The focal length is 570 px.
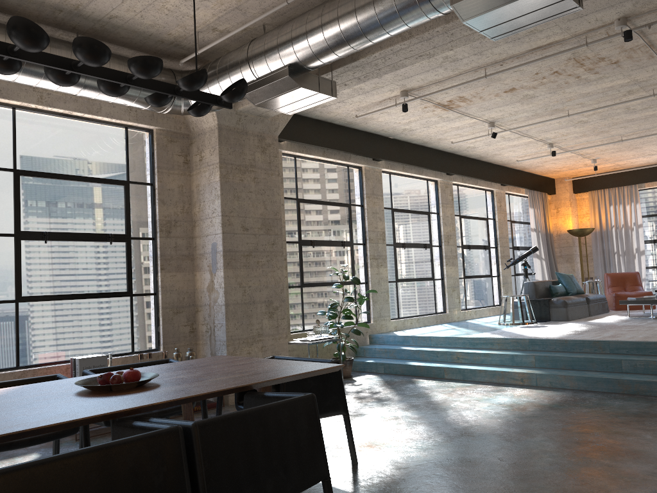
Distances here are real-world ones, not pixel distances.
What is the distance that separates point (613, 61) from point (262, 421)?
616 cm

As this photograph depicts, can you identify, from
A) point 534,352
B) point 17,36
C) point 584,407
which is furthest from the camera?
point 534,352

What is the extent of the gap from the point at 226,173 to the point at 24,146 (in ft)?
6.71

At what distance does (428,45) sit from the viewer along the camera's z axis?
5.04m

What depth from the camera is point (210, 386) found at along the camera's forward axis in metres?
3.00

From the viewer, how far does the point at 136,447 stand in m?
2.08

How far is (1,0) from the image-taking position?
4.80 meters

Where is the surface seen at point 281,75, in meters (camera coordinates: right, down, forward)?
(-0.42, -1.53, 5.09)

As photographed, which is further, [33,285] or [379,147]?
[379,147]

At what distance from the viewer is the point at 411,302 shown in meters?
9.98

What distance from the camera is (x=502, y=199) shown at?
12697 mm

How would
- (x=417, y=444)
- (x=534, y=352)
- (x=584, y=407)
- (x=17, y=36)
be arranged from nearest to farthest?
(x=17, y=36) → (x=417, y=444) → (x=584, y=407) → (x=534, y=352)

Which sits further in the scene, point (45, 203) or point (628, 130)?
point (628, 130)

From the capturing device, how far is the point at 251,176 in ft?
22.1

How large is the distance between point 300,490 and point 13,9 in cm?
476

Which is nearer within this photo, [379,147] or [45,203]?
[45,203]

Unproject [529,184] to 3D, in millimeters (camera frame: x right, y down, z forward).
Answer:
(4702, -1447, 13299)

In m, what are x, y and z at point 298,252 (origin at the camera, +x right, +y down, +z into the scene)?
(-0.42, 0.09, 8.10)

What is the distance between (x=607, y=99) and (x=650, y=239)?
684cm

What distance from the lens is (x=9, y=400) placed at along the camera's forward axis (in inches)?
114

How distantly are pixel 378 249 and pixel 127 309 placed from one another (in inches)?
173

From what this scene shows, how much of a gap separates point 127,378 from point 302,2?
3630 mm

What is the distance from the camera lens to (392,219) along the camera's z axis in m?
9.78
